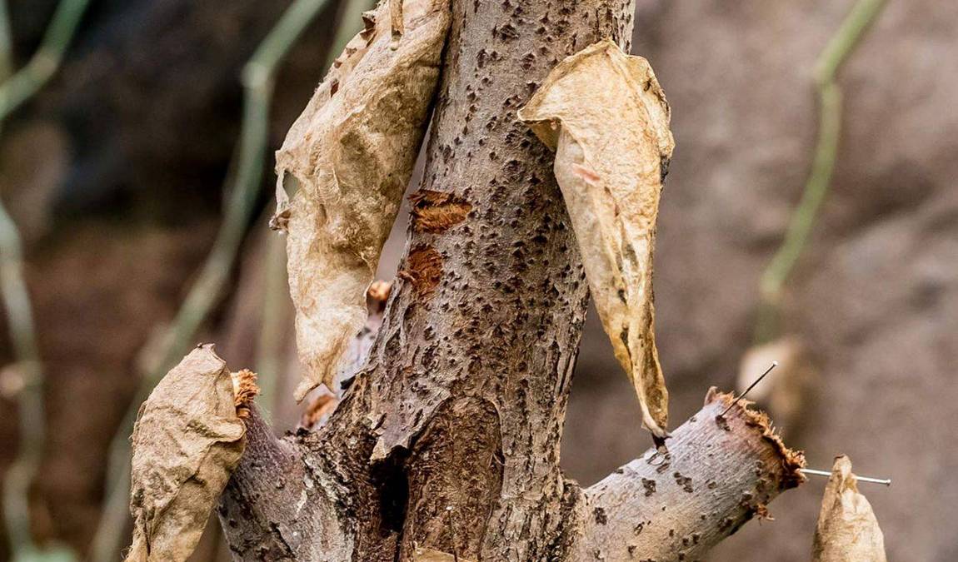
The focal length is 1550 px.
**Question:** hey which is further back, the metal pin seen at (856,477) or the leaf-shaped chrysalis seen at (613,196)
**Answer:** the metal pin

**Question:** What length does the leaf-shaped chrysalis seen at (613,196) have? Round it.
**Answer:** about 0.07 metres

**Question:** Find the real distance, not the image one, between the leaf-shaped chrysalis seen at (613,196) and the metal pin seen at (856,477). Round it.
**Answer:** about 0.09 metres

